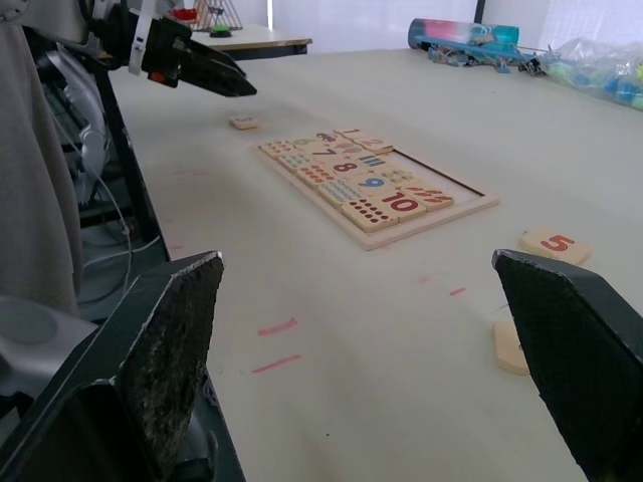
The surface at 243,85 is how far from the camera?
45 centimeters.
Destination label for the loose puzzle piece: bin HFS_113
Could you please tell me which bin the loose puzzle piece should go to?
Bin HFS_113
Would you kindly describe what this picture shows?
A pale tabletop holds a wooden number puzzle with some pieces lying loose around it, seen between two dark gripper fingers, with another robotic gripper at the upper left and a few colourful items in the background.
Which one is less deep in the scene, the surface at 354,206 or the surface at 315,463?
The surface at 315,463.
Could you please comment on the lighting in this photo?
The scene is lit well enough to see the table clearly, with a bright background at the top.
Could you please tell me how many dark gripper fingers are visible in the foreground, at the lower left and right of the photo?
There are two dark gripper fingers in the foreground.
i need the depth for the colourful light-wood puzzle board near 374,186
32 centimeters.
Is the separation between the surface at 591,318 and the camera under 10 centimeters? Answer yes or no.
Yes.
